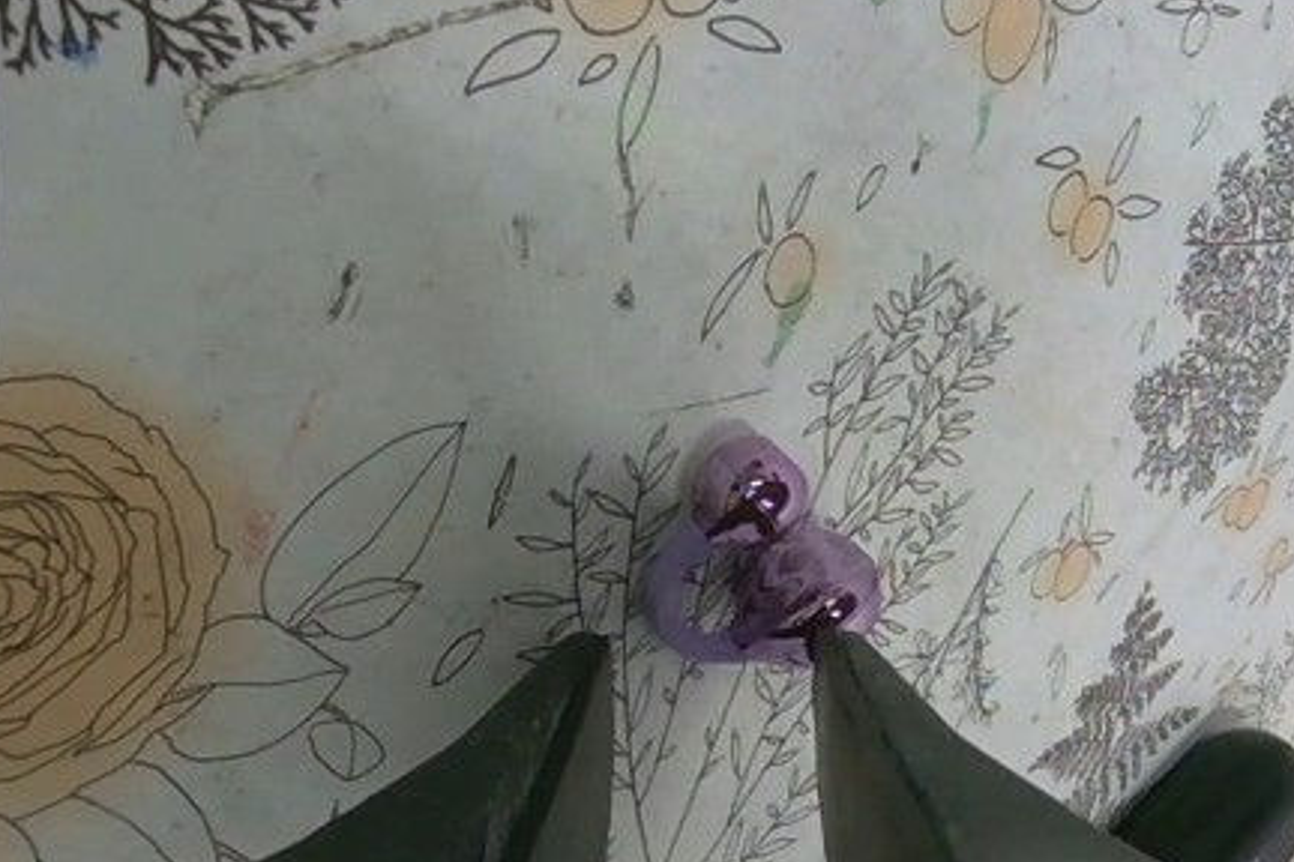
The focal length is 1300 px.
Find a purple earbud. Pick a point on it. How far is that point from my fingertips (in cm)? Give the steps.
Where the fingertips would meet: at (709, 659), depth: about 14.9 cm
Purple earbud: at (804, 582), depth: about 15.3 cm
Ahead = object depth - fingertip depth = 15.3 - 14.9 = 0.4 cm
Right of the fingertips: about 1.1 cm
Down from the fingertips: about -0.9 cm
Straight-line distance = sqrt(ahead^2 + right^2 + down^2) = sqrt(0.4^2 + 1.1^2 + (-0.9)^2) = 1.5 cm
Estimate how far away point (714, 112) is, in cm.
13.4
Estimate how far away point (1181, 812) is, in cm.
26.4
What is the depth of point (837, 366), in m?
0.161
